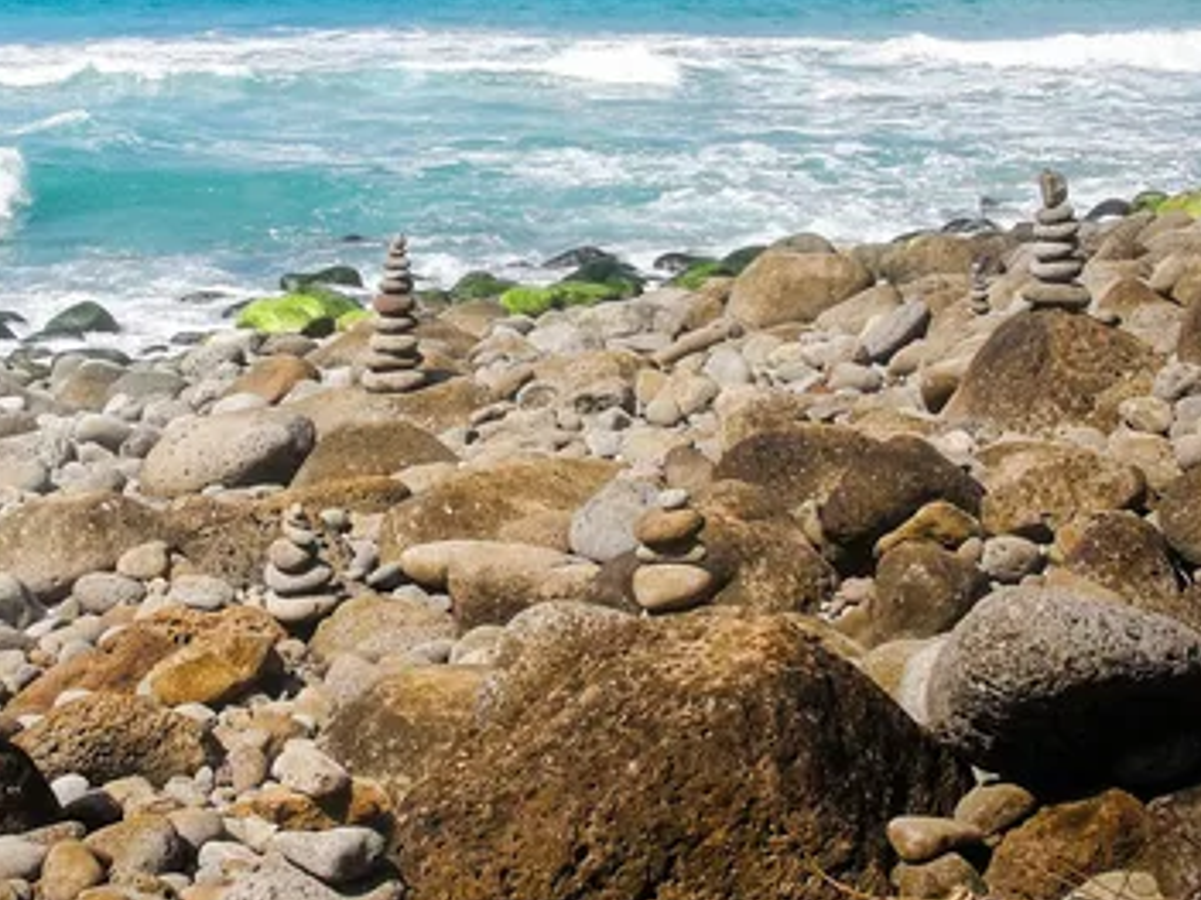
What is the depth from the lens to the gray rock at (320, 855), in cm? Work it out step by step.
Opposite edges: (270, 851), (386, 842)
True span across the line of sight ≈ 28.7 cm
Span in the image = √((386 − 270)² + (851 − 842)²) = 116 px
Focal length ≈ 1830 px
Depth = focal length × true span / span in the image = 1830 × 28.7 / 116 = 452.8 cm
